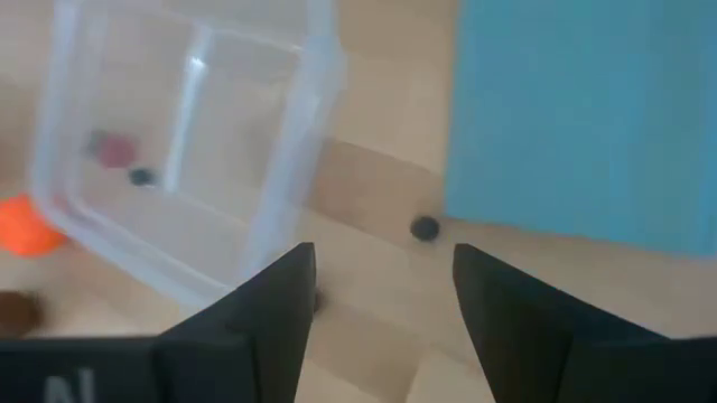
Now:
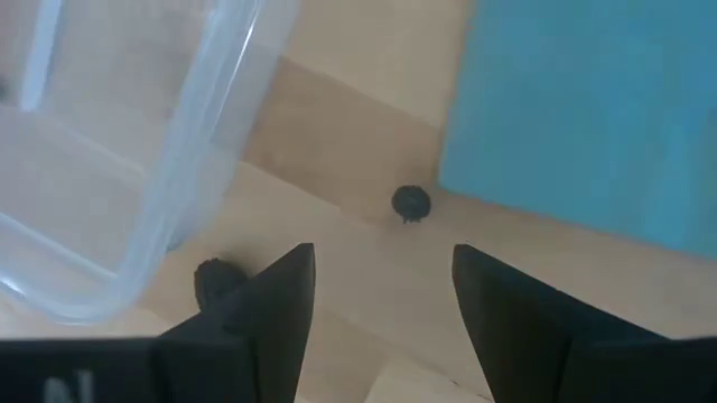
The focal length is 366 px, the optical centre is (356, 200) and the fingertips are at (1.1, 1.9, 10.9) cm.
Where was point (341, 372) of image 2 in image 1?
[388, 365]
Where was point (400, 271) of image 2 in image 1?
[422, 281]
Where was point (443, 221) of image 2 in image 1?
[449, 240]
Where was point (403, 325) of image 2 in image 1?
[431, 324]
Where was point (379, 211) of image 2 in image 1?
[402, 236]
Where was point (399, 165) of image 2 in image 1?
[413, 202]
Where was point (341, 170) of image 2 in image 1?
[372, 209]
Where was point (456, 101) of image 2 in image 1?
[449, 153]
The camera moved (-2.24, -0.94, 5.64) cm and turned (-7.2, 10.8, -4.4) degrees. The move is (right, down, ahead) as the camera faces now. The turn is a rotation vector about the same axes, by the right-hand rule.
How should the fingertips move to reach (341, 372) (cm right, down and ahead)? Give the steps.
Match in image 1: (388, 365)
Lens distortion: small
Corrected for the turn = (388, 365) rotated by (7.2, -10.8, 4.4) degrees = (308, 312)
Parallax in y = 312 − 372 = -60 px
Pixels from centre = 312 − 200 = 112 px
Depth = (focal length × move down − pixels from centre × move ahead) / parallax = (366 × (-0.94) − 112 × 5.64) / (-60) = (-344.04 − 631.68) / (-60) = -975.72 / (-60) = 16.3 cm
Right of the camera = (x − centre x) × depth / focal length = (341 − 356) × 16.3 / 366 = -0.7 cm
Down from the camera = (y − centre y) × depth / focal length = (372 − 200) × 16.3 / 366 = 7.7 cm
Offset = (right, down, depth) − fingertips = (-0.7, 7.7, 16.3) − (1.1, 1.9, 10.9) = (-1.8, 5.8, 5.4) cm
Between the fingers? no
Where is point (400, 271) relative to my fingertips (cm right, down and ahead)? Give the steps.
Match in image 1: (422, 281)
Lens distortion: small
Corrected for the turn = (422, 281) rotated by (7.2, -10.8, 4.4) degrees = (347, 235)
Parallax in x = 347 − 400 = -53 px
Pixels from centre = 347 − 356 = -9 px
Depth = (focal length × move right − pixels from centre × move ahead) / parallax = (366 × (-2.24) − (-9) × 5.64) / (-53) = (-819.84 − (-50.76)) / (-53) = -769.08 / (-53) = 14.5 cm
Right of the camera = (x − centre x) × depth / focal length = (400 − 356) × 14.5 / 366 = 1.7 cm
Down from the camera = (y − centre y) × depth / focal length = (271 − 200) × 14.5 / 366 = 2.8 cm
Offset = (right, down, depth) − fingertips = (1.7, 2.8, 14.5) − (1.1, 1.9, 10.9) = (0.6, 0.9, 3.6) cm
Between the fingers? no
